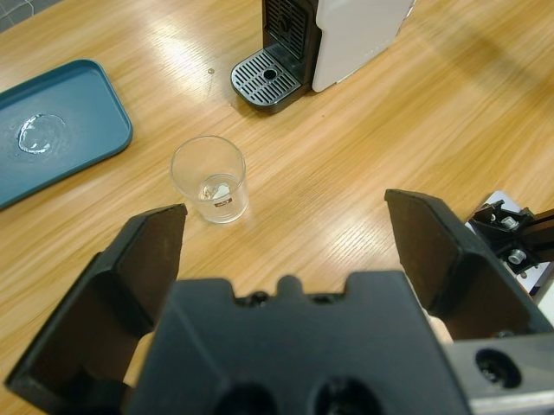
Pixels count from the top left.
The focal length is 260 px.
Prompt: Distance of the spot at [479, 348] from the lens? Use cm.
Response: 4.8 centimeters

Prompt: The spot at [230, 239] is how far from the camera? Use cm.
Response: 31.5 centimeters

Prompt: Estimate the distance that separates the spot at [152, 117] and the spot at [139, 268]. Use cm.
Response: 34.5 centimeters

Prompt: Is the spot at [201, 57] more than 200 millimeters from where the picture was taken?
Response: yes

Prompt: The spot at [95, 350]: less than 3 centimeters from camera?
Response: no

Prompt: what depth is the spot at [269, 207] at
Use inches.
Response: 13.0 inches

